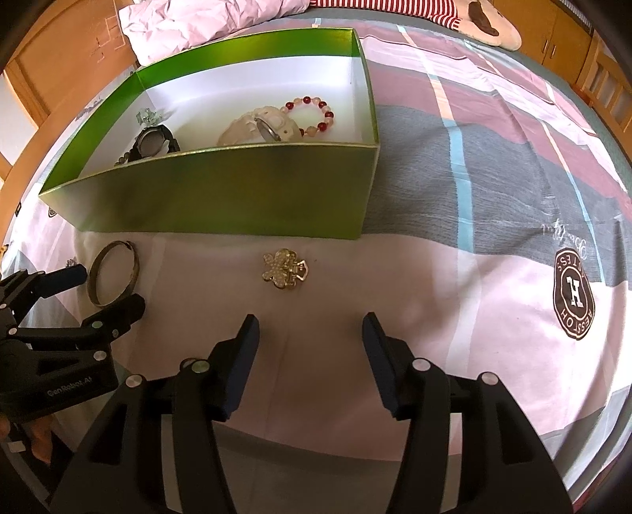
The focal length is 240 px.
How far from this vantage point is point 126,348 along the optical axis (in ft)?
0.407

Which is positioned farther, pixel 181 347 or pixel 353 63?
pixel 353 63

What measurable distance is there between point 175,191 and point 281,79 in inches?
7.99

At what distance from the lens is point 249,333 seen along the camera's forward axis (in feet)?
0.334

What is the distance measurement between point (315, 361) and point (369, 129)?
114 mm

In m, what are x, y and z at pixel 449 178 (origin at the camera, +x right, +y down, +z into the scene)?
(0.105, -0.061, 0.159)

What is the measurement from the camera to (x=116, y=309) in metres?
0.108

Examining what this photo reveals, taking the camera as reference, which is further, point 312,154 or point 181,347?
point 181,347

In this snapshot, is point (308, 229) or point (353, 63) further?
point (353, 63)

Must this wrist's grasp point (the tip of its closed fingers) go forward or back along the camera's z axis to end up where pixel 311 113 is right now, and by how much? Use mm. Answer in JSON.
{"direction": "forward", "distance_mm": 69}

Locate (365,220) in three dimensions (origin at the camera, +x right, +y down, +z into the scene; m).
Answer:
(0.033, -0.023, 0.148)

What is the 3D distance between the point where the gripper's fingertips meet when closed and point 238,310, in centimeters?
4.4

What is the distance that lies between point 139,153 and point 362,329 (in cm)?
24.6

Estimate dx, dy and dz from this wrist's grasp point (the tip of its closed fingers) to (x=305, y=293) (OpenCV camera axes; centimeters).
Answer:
(-0.5, -1.7, 0.5)

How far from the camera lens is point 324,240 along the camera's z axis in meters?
0.145

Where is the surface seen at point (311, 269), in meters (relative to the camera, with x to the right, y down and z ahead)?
(-0.001, 0.007, 0.139)

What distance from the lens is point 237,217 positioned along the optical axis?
0.131 metres

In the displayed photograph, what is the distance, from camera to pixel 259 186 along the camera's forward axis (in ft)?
0.345

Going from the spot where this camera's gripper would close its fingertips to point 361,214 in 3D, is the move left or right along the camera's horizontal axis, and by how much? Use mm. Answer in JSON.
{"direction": "right", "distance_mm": 23}

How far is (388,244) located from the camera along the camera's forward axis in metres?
0.141

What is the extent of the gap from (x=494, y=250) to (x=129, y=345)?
0.858 ft

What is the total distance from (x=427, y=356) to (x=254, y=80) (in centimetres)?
30.7

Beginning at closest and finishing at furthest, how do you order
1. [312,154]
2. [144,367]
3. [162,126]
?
[312,154] < [144,367] < [162,126]

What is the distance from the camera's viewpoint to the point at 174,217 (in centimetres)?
13.4

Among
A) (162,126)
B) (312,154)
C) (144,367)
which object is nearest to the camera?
(312,154)

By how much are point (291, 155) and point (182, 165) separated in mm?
49

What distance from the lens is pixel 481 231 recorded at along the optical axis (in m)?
0.141
